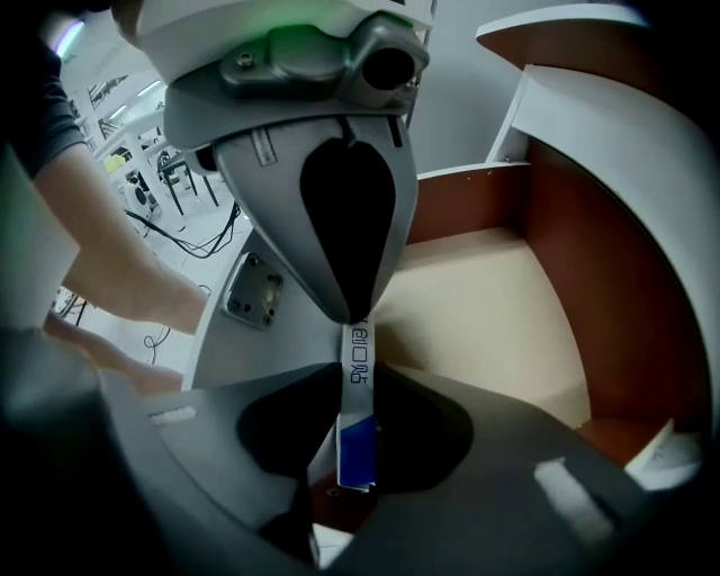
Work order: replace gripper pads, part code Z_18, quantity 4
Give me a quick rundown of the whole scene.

A grey gripper with black pads is holding a thin white and blue item with printing on it, over white furniture with an open brown-walled compartment. A person's bare arm with a dark sleeve is on the left. Behind it is a bright room with cables on a pale floor and some furniture.

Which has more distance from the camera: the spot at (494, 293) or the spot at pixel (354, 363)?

the spot at (494, 293)

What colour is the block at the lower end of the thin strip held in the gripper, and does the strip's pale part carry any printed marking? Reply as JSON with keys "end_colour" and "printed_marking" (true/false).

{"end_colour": "blue", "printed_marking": true}

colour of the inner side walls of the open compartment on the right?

Reddish brown

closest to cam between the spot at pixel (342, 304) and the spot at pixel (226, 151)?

the spot at pixel (226, 151)

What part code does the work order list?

The work order lists part code Z_18.

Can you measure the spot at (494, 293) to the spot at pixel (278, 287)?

23.3 cm

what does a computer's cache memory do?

It keeps frequently used data close to the processor so it can be fetched faster than from main memory.

